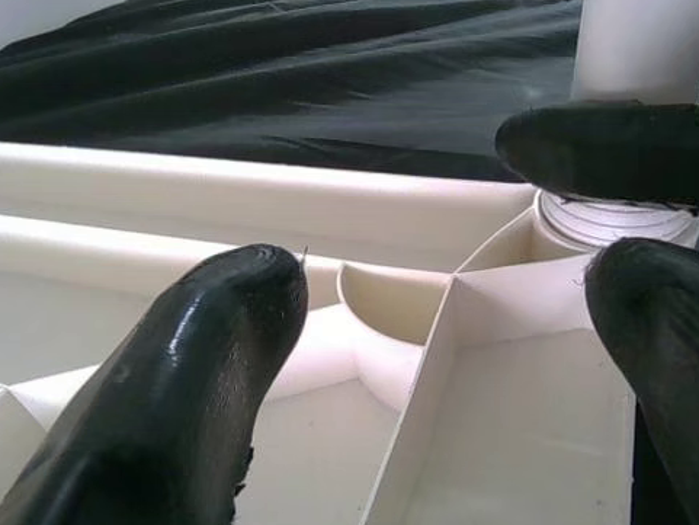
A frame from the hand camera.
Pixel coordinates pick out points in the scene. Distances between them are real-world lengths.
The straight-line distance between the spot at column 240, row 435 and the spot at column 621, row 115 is 4.6 in.
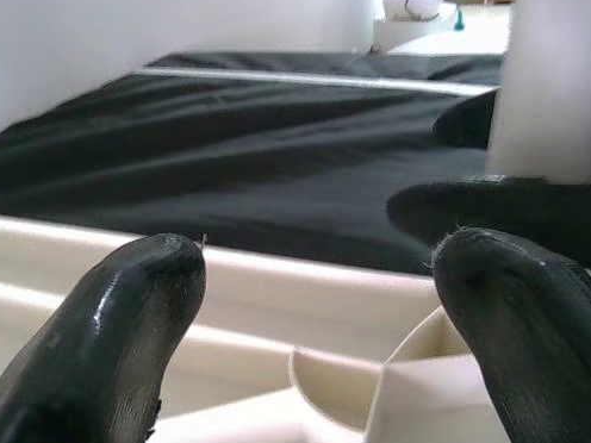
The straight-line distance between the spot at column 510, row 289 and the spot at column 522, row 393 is 0.6 in.
